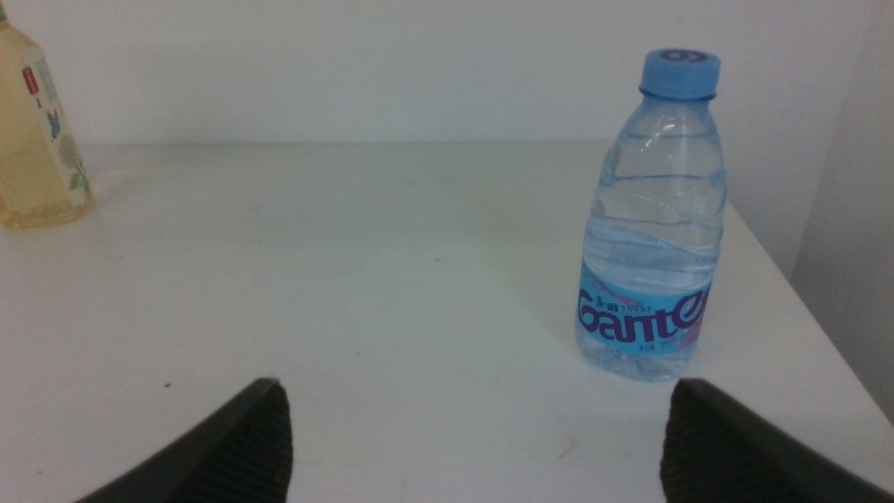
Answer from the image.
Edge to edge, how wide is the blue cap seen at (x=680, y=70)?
29 mm
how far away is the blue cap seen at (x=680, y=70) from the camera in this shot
259 mm
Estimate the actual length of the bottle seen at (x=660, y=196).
166 mm
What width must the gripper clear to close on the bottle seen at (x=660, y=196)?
59 mm
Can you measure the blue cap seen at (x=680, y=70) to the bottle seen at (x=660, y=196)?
56 mm
